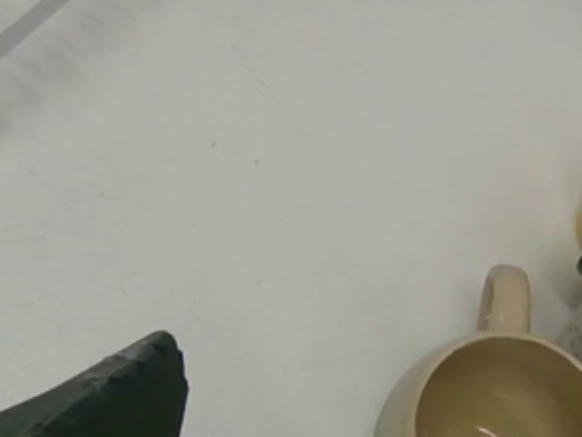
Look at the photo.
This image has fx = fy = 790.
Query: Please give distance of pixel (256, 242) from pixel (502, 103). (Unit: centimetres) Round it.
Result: 18 centimetres
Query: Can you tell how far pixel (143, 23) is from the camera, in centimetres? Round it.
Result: 51 centimetres
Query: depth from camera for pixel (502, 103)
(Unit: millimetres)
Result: 483 millimetres
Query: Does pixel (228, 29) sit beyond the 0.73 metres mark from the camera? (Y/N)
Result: N
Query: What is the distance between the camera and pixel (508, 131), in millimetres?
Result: 471 millimetres
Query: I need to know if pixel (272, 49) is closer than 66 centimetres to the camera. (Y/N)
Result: Y
